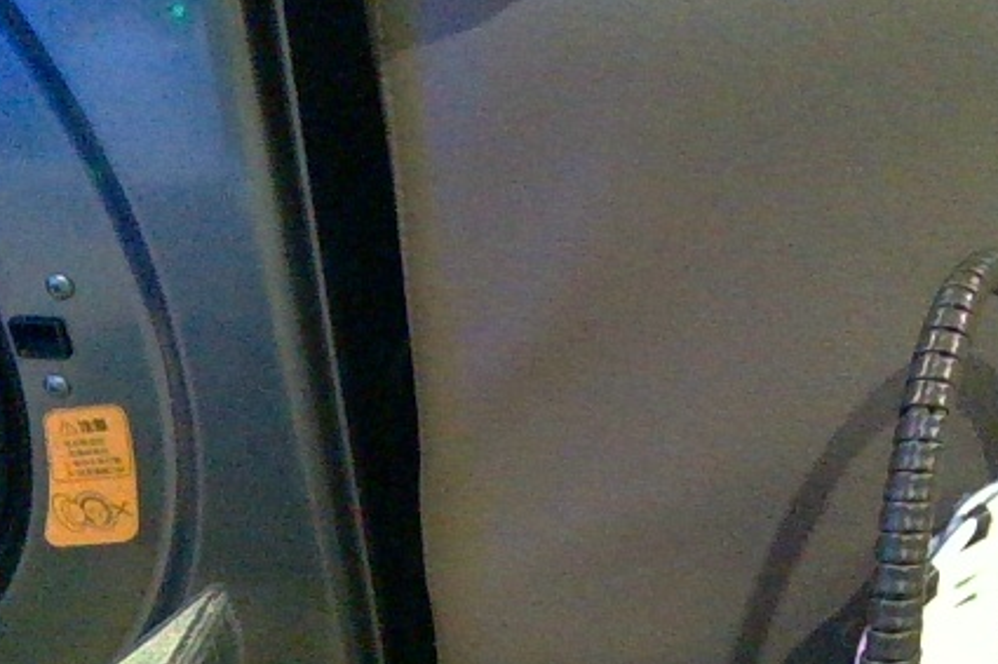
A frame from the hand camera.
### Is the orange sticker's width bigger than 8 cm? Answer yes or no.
no

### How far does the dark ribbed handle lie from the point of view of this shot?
Roughly 18 cm from the viewpoint.

